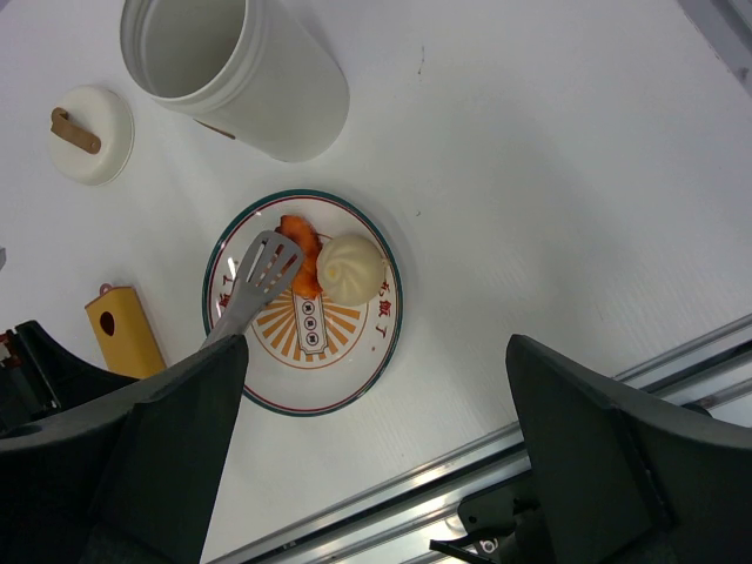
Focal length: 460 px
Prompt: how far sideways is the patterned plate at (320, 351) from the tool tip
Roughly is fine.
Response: 5 cm to the left

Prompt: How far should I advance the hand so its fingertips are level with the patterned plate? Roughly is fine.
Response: about 14 cm

